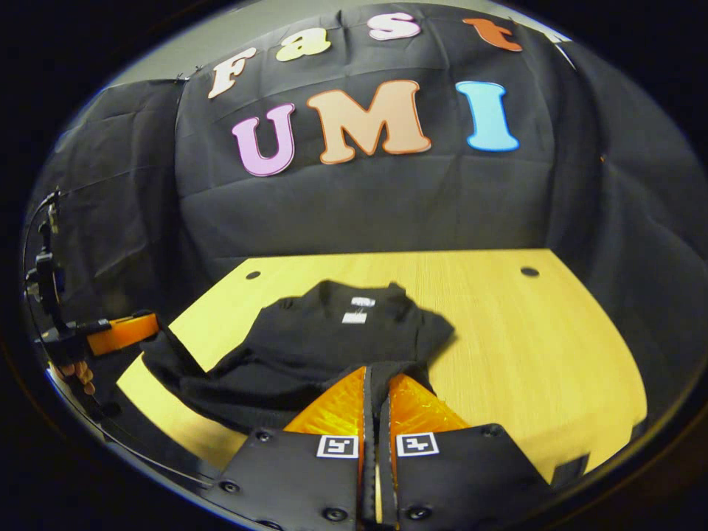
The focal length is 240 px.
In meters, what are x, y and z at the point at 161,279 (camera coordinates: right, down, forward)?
(-0.931, 0.043, 0.892)

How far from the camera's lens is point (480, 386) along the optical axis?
26.3cm

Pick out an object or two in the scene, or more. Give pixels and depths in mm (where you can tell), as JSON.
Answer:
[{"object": "neck label", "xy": [353, 318]}, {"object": "table", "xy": [528, 332], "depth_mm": 330}]

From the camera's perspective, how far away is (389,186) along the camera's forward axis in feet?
2.259

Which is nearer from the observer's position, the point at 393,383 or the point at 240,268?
the point at 393,383

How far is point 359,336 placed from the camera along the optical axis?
382mm

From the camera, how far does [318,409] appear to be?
0.290ft

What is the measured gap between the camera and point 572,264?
62.4cm

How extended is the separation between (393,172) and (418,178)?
2.97 inches

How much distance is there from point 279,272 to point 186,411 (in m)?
0.542

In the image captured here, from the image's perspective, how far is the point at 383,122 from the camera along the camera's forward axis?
60.1 centimetres

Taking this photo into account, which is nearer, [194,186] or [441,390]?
[441,390]

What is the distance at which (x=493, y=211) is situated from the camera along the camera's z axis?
24.73 inches

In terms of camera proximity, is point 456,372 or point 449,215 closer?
point 456,372

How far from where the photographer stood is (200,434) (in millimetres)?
218

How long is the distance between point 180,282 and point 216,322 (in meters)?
0.775

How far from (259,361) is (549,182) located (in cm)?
92.1

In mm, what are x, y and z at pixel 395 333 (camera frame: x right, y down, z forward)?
(67, 123, 372)
